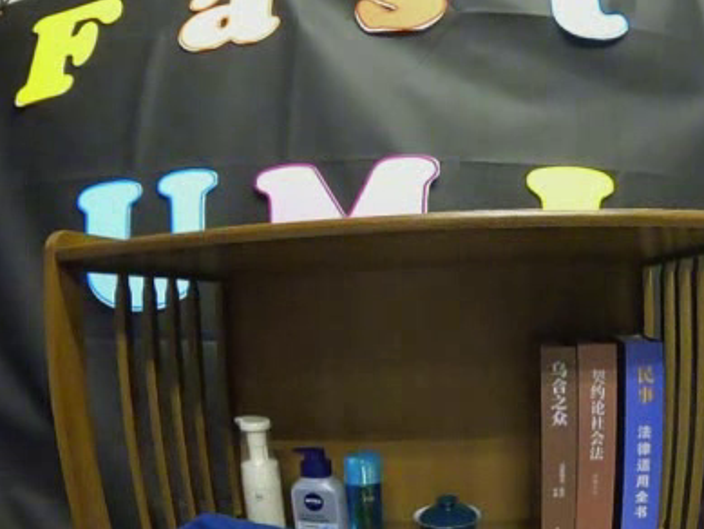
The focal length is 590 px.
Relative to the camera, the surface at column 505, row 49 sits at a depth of 1.092 m.
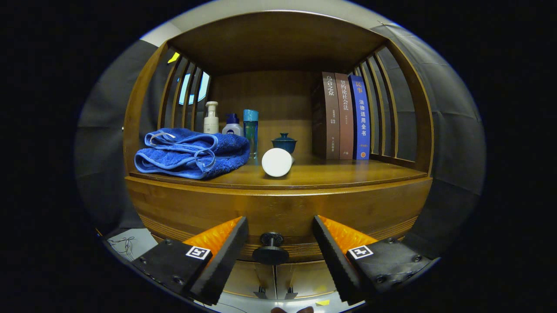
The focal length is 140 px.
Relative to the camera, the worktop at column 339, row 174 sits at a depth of 0.186 m.
